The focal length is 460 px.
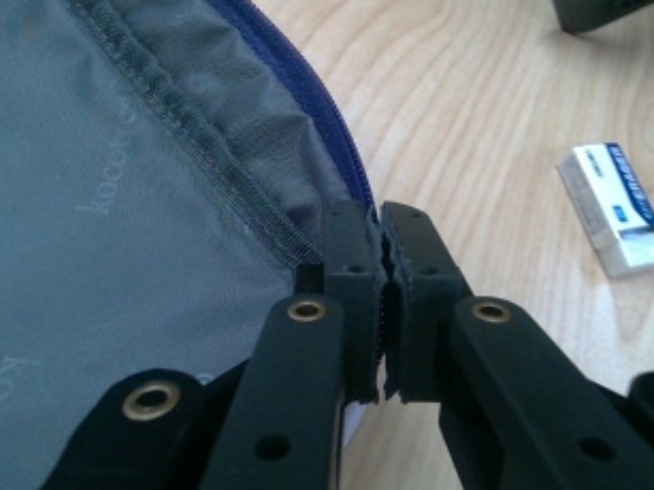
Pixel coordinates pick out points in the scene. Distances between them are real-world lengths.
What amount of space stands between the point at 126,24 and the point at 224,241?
0.290ft

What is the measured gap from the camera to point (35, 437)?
102mm

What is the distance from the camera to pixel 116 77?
0.503 ft

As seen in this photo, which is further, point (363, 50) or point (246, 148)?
point (363, 50)

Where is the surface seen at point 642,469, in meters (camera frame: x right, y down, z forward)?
(0.033, 0.023, 0.046)

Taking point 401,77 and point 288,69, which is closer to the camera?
point 288,69

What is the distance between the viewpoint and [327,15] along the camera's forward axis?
6.94 inches

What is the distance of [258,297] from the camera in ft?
0.398

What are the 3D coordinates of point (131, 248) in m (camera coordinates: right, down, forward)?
(-0.052, 0.001, 0.125)

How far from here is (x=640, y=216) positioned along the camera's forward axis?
139mm

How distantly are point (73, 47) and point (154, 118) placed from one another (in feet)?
0.134

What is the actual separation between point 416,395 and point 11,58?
0.161 m

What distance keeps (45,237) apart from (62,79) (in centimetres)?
5.9

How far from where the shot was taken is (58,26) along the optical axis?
0.524ft

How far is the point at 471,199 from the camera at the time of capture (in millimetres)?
150

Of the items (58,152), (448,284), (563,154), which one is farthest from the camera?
(563,154)

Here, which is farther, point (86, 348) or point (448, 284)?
point (86, 348)

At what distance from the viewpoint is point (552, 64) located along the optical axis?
0.178 meters

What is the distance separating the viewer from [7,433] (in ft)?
0.333

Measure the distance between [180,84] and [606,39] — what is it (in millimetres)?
170

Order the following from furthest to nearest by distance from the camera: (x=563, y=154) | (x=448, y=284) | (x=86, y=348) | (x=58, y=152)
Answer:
(x=563, y=154) > (x=58, y=152) > (x=86, y=348) > (x=448, y=284)

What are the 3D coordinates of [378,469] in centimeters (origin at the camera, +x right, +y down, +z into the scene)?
(1.3, 5.6, 11.4)

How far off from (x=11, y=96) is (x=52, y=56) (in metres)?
0.020
